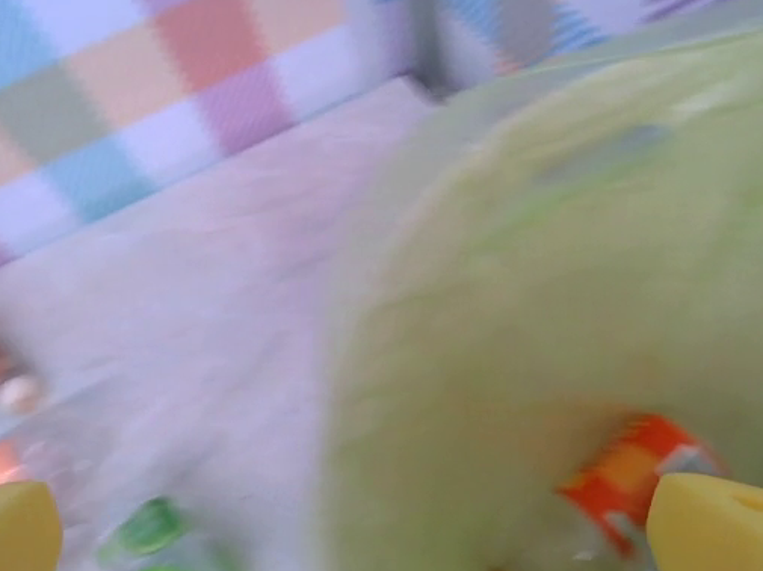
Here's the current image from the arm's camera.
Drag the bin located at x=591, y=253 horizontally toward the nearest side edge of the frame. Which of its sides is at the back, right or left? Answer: left
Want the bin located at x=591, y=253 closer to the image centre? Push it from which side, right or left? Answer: right
